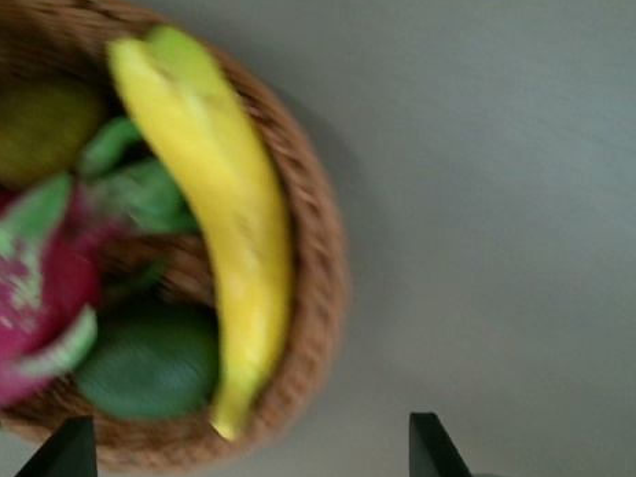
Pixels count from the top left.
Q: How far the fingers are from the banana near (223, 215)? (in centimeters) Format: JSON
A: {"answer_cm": 10.2}
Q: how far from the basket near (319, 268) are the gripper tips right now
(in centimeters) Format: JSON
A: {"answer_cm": 9.9}
